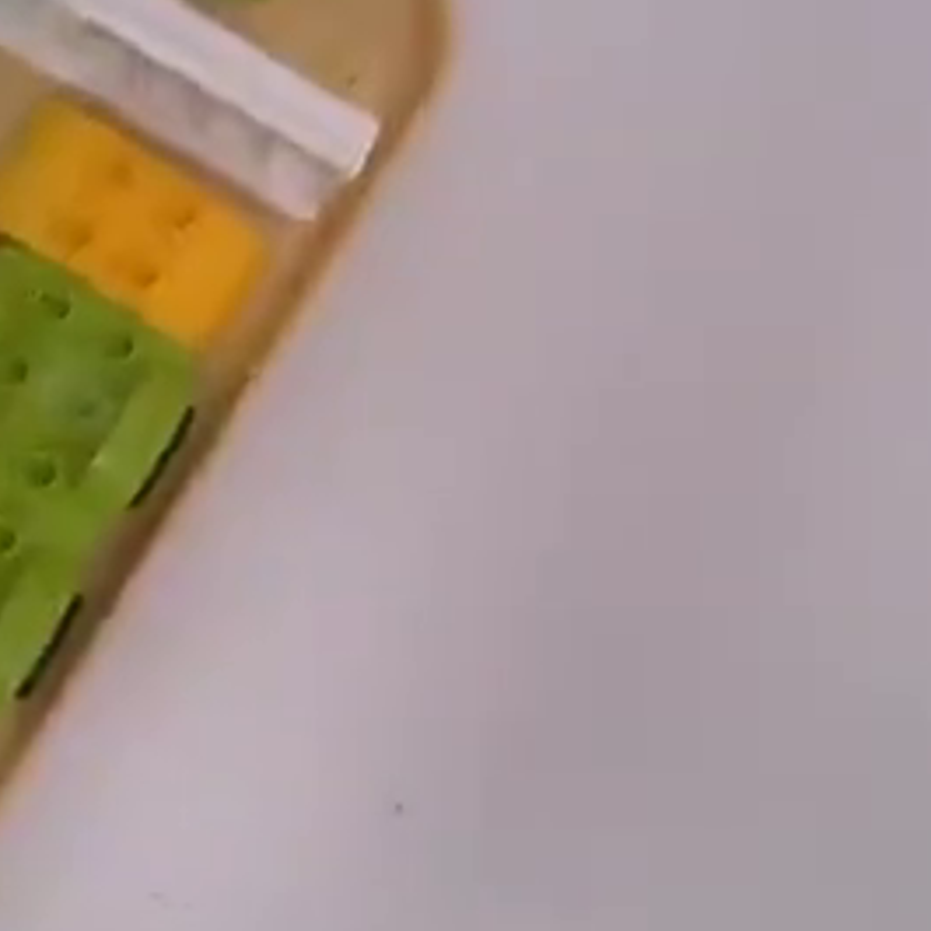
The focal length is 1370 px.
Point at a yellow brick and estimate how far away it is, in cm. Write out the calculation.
Pixel: (120, 218)
Opposite edges: (7, 153), (255, 296)
Apparent span = √((255 − 7)² + (296 − 153)²) = 286 px
Physical span ≈ 6.4 cm
Distance = focal length × physical span / apparent span = 1370 × 6.4 / 286 = 30.7 cm
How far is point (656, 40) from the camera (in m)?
0.366
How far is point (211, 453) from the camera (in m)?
0.327
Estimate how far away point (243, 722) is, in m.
0.333
